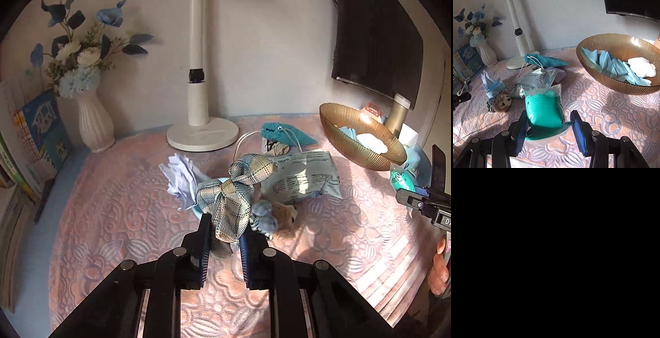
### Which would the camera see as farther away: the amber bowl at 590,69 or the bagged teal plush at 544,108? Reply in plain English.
The amber bowl is farther.

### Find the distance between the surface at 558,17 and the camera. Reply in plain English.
The depth is 39.7 cm.

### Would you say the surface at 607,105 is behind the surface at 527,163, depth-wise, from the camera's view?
yes

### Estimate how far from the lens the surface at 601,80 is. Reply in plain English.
Depth: 18.0 cm.

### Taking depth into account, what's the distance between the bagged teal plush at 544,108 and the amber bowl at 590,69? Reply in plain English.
Best guess: 12.3 cm.

